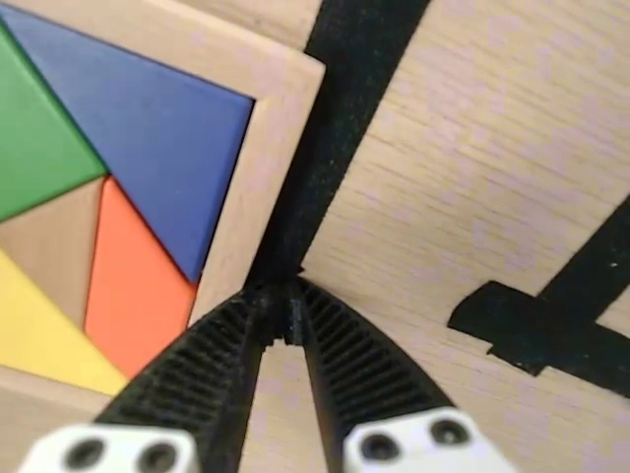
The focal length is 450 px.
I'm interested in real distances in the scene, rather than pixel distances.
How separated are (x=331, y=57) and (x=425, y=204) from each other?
0.131ft

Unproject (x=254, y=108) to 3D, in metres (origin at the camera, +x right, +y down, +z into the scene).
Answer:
(-0.011, -0.024, 0.089)

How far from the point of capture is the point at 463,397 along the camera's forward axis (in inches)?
5.45

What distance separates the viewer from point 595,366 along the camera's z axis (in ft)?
0.421

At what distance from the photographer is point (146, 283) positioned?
0.113 metres

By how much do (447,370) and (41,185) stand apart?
11.7 centimetres

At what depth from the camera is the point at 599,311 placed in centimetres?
11.9

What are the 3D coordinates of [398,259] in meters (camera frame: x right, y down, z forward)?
(0.022, 0.008, 0.114)

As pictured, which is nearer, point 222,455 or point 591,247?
point 222,455

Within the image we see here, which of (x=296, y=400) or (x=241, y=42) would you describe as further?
(x=296, y=400)

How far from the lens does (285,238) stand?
112 millimetres

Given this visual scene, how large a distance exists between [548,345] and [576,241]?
0.112 ft

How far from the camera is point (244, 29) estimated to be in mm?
88

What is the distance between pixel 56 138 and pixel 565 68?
104 millimetres

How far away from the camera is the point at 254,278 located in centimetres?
12.0

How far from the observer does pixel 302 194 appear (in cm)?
10.5

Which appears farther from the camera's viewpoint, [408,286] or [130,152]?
[408,286]

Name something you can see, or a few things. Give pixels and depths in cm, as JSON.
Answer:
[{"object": "tray", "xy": [267, 187], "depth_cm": 9.9}, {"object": "black tape", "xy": [345, 117], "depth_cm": 9.6}]
